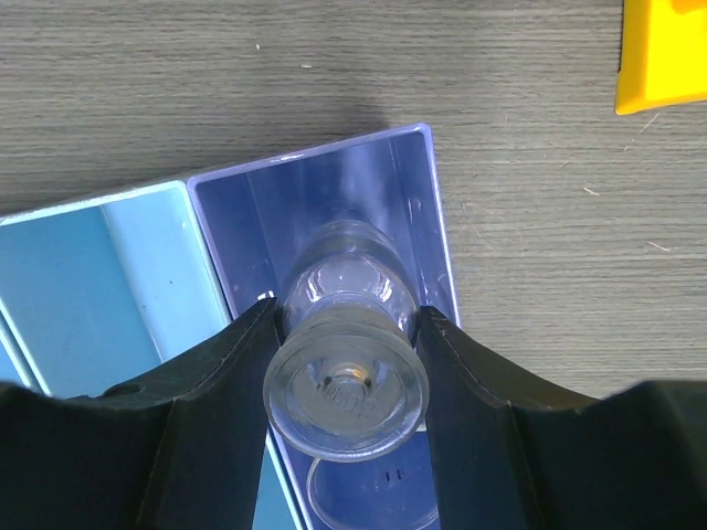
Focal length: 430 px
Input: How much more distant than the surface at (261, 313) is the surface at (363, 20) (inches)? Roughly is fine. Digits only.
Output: 2
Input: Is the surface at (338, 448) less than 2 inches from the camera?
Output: nope
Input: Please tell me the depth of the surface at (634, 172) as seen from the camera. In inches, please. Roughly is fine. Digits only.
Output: 8
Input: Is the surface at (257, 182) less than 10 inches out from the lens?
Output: yep
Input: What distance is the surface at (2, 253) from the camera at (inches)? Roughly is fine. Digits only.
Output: 6
